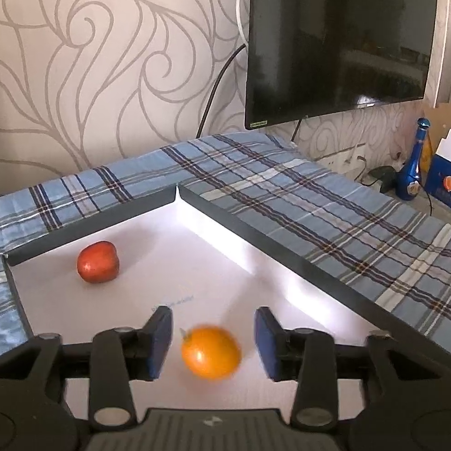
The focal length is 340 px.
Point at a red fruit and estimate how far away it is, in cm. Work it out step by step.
Pixel: (99, 264)
Endpoints: (92, 244), (102, 282)
Apparent span = sqrt((102 - 92)**2 + (282 - 244)**2) = 39 px
Actual span ~ 3.0 cm
Depth = focal length * actual span / apparent span = 340 * 3.0 / 39 = 26.2 cm
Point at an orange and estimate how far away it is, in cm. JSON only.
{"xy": [211, 351], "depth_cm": 18.3}
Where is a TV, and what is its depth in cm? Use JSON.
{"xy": [341, 26], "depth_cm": 61.5}
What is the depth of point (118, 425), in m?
0.06
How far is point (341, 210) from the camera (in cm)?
36.0
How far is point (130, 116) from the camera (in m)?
0.55
